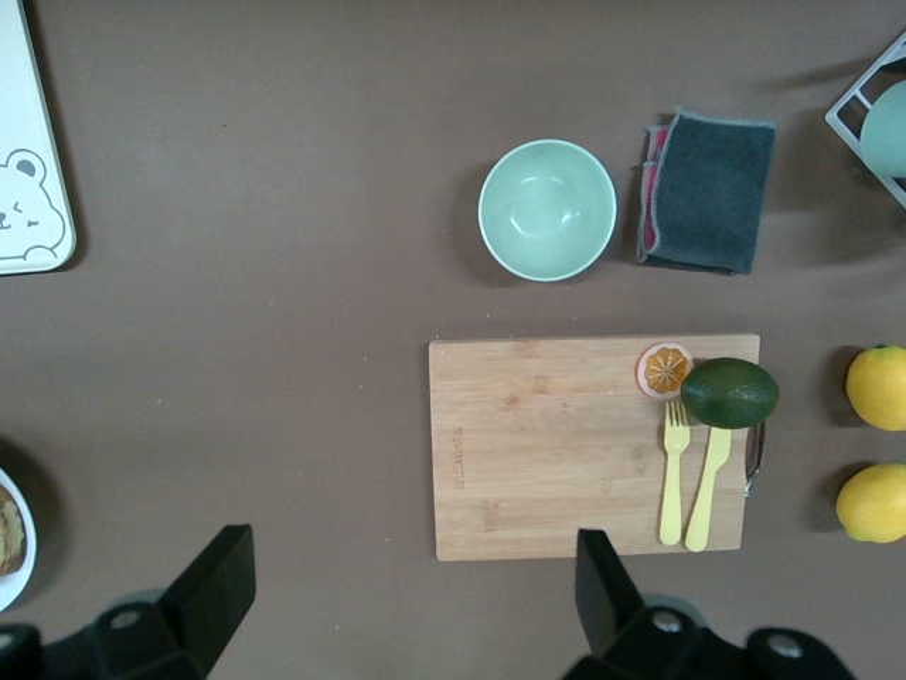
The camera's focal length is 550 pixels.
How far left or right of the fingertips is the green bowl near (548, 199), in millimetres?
Measured sideways from the fingers, the position of the green bowl near (548, 199) is 100 mm to the right.
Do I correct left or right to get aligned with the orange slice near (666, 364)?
Relative to the end effector, the orange slice near (666, 364) falls on the right.
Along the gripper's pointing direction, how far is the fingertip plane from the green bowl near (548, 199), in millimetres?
Ignoring sideways offset, the green bowl near (548, 199) is ahead of the fingertips along the gripper's pointing direction by 365 mm.
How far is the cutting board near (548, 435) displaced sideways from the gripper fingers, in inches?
To be in line with the cutting board near (548, 435), the fingertips should slide 4.3 in to the right.
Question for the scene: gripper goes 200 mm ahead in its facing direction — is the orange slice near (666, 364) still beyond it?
Yes.
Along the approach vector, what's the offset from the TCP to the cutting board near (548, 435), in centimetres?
Looking down the gripper's axis, the fingertips are behind the cutting board near (548, 435) by 38.7 cm.
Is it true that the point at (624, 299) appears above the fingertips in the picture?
Yes.
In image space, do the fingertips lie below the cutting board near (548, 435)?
Yes.
